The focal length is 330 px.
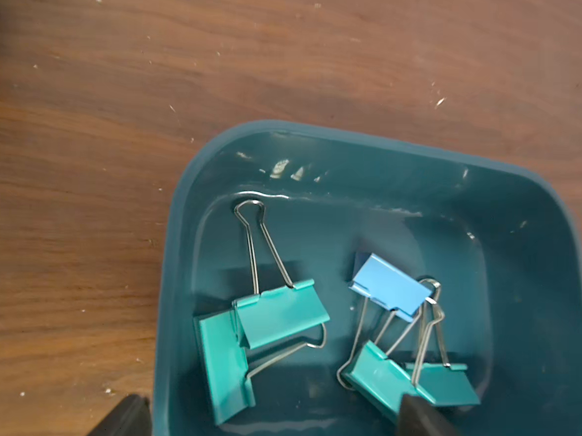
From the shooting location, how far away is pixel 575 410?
0.697ft

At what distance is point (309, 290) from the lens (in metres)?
0.20

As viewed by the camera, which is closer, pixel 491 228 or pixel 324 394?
pixel 324 394

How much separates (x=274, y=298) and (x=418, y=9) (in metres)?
0.27

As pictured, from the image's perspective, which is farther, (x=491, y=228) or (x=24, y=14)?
(x=491, y=228)

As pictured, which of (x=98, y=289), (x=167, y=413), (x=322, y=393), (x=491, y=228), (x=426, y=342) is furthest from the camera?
(x=491, y=228)

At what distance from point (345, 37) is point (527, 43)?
0.21 meters

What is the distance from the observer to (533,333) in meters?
0.24

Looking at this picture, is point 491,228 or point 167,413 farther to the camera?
point 491,228

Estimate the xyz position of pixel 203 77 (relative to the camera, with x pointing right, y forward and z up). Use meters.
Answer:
(-0.059, 0.216, 0.088)

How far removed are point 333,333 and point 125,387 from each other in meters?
0.13

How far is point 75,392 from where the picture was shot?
168 mm

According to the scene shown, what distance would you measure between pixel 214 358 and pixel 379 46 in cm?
25.2

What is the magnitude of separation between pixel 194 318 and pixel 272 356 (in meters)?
0.05

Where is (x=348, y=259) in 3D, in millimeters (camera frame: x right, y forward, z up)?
(39, 232, -27)

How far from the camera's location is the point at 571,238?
0.22 metres

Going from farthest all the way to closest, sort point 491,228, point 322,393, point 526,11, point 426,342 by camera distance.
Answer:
point 526,11 > point 491,228 > point 426,342 > point 322,393

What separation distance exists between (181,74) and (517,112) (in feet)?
1.01

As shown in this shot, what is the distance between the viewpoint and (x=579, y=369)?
0.708 ft

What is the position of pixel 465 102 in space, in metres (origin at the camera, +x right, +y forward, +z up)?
(0.153, 0.301, 0.096)

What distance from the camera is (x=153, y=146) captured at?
0.648 feet

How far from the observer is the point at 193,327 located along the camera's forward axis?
0.19 metres

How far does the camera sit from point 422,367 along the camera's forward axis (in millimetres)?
234
